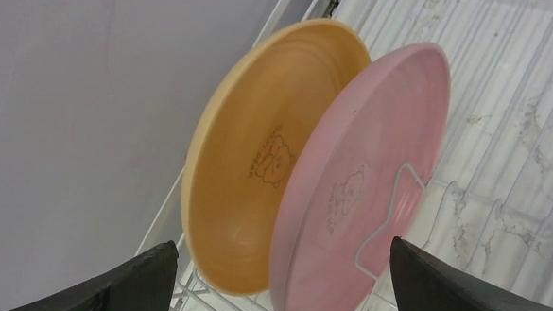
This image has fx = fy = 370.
Operator: Which should be considered closer to the gripper's fingertips, the rack at (500,216) or the pink plate at (385,122)?
Robot: pink plate
Operator: If the robot picked up the pink plate at (385,122), would it need to carry it left or right to reach the yellow plate at (258,121)?
Robot: left
Operator: From what you can see on screen, is the yellow plate at (258,121) up or down from the rack at (500,216)?
Robot: up
